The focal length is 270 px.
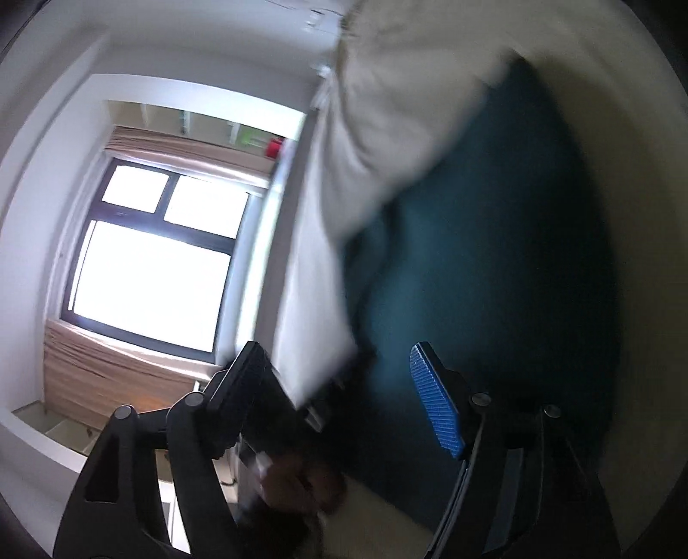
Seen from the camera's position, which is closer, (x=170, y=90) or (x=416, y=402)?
(x=416, y=402)

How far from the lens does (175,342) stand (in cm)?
230.4

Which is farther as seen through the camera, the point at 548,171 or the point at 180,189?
the point at 180,189

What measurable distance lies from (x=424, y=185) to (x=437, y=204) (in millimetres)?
36

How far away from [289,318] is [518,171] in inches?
19.93

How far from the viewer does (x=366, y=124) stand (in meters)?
0.440

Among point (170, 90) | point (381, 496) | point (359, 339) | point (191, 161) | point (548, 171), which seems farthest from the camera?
point (191, 161)

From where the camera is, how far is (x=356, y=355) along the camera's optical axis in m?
0.301

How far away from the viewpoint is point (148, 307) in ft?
7.357

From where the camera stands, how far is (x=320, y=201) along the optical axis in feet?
1.853

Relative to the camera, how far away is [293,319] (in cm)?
54.5

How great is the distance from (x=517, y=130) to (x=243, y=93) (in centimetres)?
221.2

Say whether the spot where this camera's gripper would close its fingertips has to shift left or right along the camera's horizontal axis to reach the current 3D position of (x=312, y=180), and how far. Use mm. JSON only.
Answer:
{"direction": "left", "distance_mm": 74}

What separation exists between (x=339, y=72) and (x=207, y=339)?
100.12 inches

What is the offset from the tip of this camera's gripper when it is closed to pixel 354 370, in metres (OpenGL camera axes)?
(0.015, -0.069, -0.165)

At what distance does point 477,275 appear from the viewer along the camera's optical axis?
177mm

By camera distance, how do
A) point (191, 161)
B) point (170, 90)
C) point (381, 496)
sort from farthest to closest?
1. point (191, 161)
2. point (170, 90)
3. point (381, 496)

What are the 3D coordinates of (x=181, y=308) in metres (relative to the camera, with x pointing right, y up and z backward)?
(-1.635, -0.298, -2.375)

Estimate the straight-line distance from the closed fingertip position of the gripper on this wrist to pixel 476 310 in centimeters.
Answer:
10.4

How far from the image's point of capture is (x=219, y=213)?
2571 millimetres

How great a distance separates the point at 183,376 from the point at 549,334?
8.644ft

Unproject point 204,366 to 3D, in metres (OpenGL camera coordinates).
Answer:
(-1.262, -0.807, -2.147)

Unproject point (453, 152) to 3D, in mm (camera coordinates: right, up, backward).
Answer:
(113, 127, -230)

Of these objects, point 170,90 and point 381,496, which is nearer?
point 381,496

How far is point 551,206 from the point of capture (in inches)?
5.09

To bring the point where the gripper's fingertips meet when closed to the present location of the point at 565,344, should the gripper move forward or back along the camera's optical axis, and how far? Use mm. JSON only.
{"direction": "back", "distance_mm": 24}

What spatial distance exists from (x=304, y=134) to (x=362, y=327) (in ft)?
6.011
